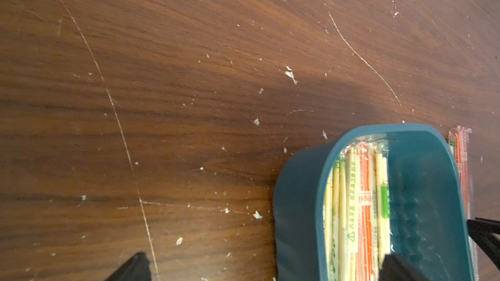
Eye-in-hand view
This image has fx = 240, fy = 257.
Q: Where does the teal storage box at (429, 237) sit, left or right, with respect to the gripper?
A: right
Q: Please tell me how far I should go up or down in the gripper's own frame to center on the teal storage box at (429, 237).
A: down 10.8 cm
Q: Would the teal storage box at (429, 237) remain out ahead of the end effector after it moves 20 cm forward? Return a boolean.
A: false
